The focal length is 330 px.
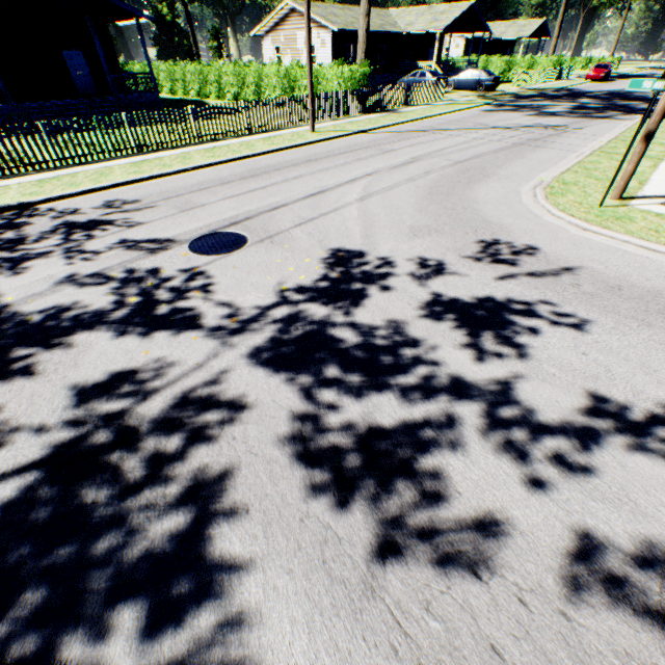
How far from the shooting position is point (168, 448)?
3.09 meters

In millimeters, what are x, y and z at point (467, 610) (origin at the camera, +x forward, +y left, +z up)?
(2184, -884, -1825)

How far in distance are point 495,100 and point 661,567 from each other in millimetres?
31254

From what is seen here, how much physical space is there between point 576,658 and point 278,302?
4371mm

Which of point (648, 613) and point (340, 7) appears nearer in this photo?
point (648, 613)

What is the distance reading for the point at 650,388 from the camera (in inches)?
141

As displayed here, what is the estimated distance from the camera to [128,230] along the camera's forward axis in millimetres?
7039

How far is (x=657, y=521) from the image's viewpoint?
8.46 feet

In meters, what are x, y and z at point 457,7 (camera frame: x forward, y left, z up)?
(33.81, -12.73, 33.02)

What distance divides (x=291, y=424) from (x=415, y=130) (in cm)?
1692

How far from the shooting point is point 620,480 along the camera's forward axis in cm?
282

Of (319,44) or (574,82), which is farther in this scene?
(574,82)

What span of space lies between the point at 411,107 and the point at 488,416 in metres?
24.3

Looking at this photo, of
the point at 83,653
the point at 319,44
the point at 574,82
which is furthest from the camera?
the point at 574,82

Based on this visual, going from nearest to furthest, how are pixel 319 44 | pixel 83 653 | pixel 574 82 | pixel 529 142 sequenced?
pixel 83 653 < pixel 529 142 < pixel 319 44 < pixel 574 82

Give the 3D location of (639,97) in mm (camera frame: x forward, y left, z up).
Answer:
(25719, -23750, 18204)

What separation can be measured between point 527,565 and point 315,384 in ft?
7.57

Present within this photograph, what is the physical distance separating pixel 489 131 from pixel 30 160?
703 inches

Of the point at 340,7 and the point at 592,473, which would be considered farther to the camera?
the point at 340,7

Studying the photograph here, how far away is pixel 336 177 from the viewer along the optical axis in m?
9.88

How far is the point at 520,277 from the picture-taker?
17.5ft

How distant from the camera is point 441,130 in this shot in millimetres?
15680

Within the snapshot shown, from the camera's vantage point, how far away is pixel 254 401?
137 inches
